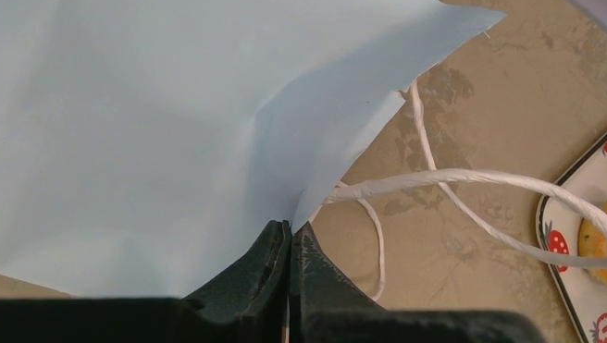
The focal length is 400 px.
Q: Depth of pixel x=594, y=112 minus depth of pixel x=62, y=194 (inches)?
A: 10.1 inches
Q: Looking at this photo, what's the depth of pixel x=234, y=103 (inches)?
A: 9.4 inches
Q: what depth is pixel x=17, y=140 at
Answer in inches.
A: 9.2 inches
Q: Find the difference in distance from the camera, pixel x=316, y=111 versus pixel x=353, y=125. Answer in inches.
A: 1.0 inches
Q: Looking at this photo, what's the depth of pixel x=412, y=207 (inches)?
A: 14.4 inches
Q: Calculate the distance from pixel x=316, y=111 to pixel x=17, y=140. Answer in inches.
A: 7.1 inches
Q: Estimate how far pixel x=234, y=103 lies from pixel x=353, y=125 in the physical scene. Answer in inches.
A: 4.0 inches
